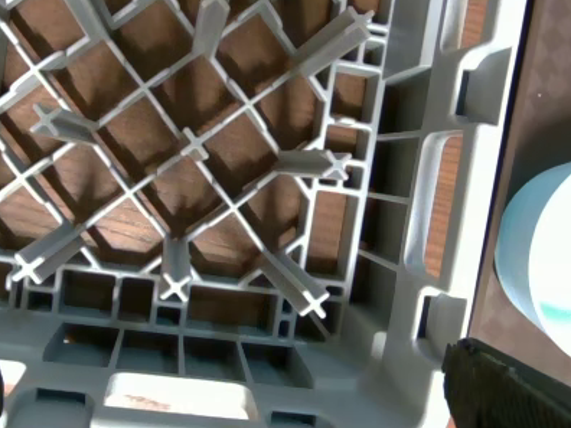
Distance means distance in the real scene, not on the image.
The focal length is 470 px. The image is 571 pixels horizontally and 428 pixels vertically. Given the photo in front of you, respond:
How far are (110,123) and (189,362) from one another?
0.133 meters

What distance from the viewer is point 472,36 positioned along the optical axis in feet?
0.932

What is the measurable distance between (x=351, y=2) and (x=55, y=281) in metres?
0.220

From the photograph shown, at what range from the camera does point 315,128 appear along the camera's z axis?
266 mm

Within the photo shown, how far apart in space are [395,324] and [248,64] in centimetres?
15.3

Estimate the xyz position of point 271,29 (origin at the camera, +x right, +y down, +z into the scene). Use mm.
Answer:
(-8, -98, 246)

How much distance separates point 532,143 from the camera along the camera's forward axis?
0.982ft

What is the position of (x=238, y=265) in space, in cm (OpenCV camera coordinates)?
(-2.8, 3.0, 26.8)

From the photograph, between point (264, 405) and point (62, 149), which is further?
point (62, 149)

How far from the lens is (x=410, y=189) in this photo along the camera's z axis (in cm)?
22.8

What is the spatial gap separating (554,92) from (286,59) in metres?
0.164

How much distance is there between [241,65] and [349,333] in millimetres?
156

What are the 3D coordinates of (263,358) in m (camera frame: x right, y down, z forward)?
(-0.013, 0.080, 0.265)

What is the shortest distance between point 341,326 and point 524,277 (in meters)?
0.097

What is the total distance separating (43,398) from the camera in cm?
17.4

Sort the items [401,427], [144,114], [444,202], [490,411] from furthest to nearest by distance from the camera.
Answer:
1. [444,202]
2. [144,114]
3. [401,427]
4. [490,411]

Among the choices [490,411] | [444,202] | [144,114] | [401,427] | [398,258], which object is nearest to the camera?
[490,411]

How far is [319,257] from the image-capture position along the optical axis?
0.277 meters

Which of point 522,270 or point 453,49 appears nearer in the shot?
point 453,49

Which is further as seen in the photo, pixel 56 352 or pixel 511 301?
pixel 511 301

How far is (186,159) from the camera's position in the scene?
0.835 ft

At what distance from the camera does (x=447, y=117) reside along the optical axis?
0.674 feet

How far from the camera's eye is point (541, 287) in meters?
0.310
